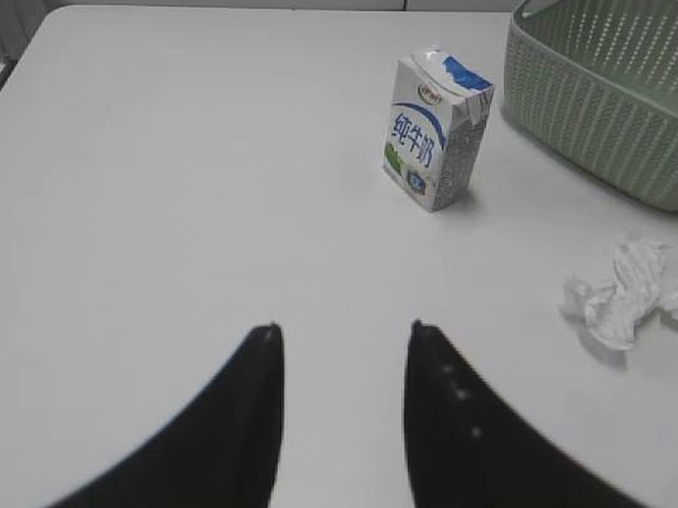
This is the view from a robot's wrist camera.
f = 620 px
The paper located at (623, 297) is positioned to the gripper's right.
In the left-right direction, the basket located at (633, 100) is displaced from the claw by 21 centimetres to the right.
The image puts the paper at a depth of 44 centimetres.
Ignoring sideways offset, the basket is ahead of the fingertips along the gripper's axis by 35 centimetres.
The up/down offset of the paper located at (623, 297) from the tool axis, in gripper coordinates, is 14 centimetres down.
